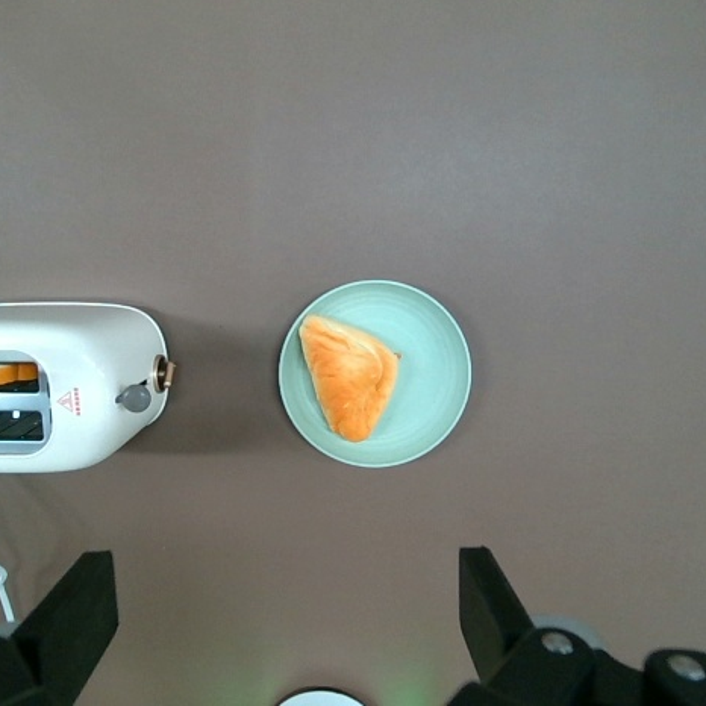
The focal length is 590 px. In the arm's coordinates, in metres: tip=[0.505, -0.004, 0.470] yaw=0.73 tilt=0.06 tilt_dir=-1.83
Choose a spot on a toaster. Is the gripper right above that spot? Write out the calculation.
Toaster: at (99, 387)
Spot straight below the gripper: (342, 327)
Error right in the picture ~ -0.195 m
Error up in the picture ~ -0.029 m
Picture right, in the arm's axes = (cos(yaw), sin(yaw)) = (cos(0.73), sin(0.73)) = (0.745, 0.667)
Picture up, in the arm's axes = (-sin(yaw), cos(yaw)) = (-0.667, 0.745)
Move = error right * picture right + error up * picture up = -0.195 * (0.745, 0.667) + (-0.029) * (-0.667, 0.745) = (-0.126, -0.152) m
Goal = tip + move = (0.505, -0.004) + (-0.126, -0.152) = (0.379, -0.156) m
Length of the move = sqrt((-0.126)**2 + (-0.152)**2) = 0.197 m
Lined up (within 0.02 m)? 0.197 >= 0.02, so no
